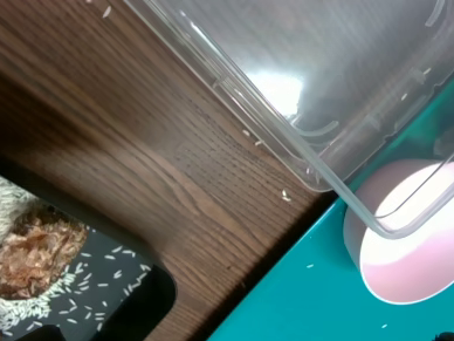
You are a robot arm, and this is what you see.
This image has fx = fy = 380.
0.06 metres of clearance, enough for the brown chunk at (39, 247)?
Yes.
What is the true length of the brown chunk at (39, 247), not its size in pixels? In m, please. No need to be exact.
0.06
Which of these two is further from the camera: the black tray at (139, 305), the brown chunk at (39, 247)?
black tray
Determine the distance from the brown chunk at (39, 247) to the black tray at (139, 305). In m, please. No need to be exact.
0.08
